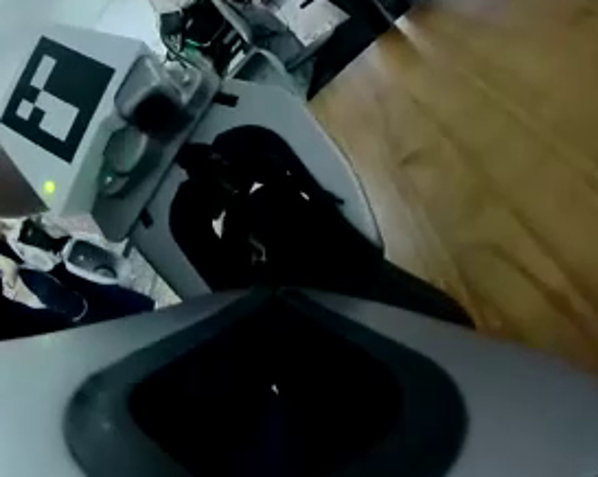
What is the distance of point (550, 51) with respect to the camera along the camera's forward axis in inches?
9.06

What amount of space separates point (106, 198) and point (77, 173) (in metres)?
0.03

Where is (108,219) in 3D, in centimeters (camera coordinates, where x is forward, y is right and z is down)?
(15.9, -9.8, -0.5)

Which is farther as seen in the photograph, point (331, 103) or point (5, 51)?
point (5, 51)

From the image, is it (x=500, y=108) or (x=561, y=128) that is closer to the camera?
(x=561, y=128)

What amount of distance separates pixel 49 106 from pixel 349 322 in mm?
155

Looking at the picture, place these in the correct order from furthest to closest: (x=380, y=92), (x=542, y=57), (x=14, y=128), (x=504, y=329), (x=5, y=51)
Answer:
(x=5, y=51) → (x=380, y=92) → (x=542, y=57) → (x=504, y=329) → (x=14, y=128)

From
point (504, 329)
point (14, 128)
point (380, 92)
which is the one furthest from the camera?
point (380, 92)

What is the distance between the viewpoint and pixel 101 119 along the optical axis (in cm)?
12.5

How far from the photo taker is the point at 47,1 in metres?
2.87

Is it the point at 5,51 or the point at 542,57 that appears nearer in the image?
the point at 542,57

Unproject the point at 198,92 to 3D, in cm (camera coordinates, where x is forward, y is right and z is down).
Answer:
(14.1, -4.8, -6.7)

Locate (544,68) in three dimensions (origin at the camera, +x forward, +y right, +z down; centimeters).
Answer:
(23.2, 22.5, -13.3)

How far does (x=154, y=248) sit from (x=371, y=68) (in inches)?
17.05

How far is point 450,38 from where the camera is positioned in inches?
13.48

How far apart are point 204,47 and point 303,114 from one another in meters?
1.45

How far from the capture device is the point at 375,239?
13.8 cm

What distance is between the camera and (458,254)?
0.802 ft

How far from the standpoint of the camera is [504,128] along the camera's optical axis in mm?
249

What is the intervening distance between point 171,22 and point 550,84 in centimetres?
151.2

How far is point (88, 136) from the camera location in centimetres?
12.7

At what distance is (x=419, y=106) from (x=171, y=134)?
294 mm

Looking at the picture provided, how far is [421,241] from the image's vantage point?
276 millimetres
